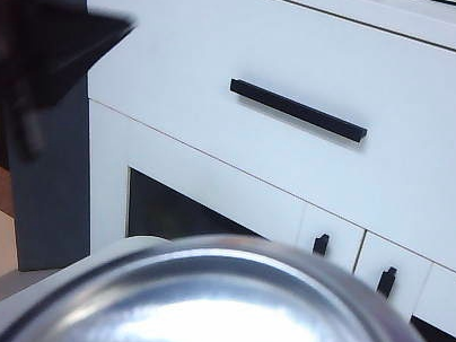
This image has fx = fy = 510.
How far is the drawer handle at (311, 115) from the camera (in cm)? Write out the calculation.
Actual size ≈ 14.2 cm
Endpoints: (231, 83), (363, 136)
Size in the image = √((363 − 231)² + (136 − 83)²) = 142 px
Distance = focal length × actual size / size in the image = 510 × 14.2 / 142 = 51.0 cm
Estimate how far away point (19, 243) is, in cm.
151.3
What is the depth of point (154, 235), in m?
0.657
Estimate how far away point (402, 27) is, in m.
0.407
